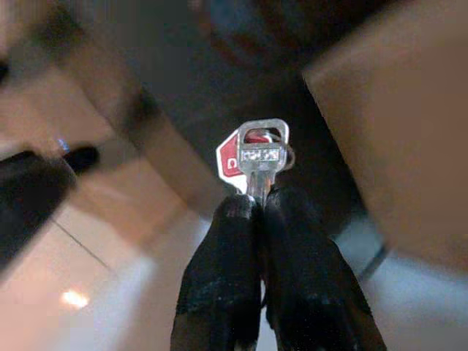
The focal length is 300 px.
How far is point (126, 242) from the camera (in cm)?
67.7
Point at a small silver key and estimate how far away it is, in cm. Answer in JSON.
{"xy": [260, 160], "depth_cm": 10.6}
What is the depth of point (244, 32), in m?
0.18
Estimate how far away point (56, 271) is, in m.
0.63
